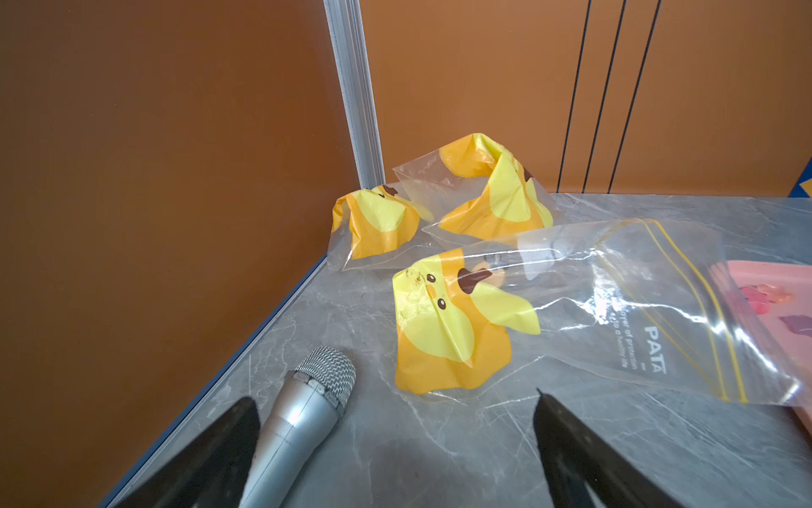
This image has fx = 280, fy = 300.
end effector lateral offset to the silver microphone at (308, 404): 0.06 metres left.
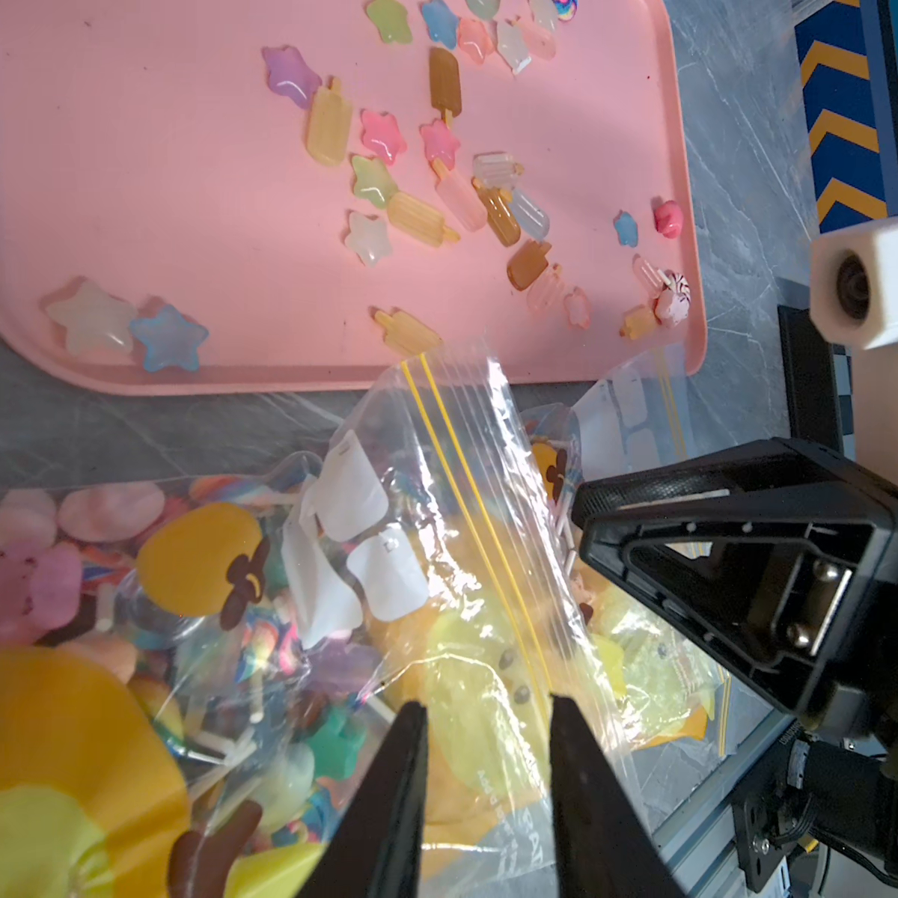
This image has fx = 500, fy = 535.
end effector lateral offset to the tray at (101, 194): 0.12 metres left.
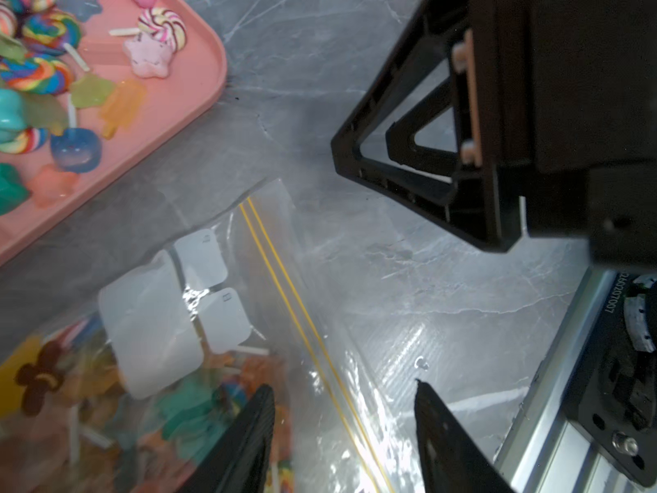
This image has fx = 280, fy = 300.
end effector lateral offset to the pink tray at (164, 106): 0.11 metres left.
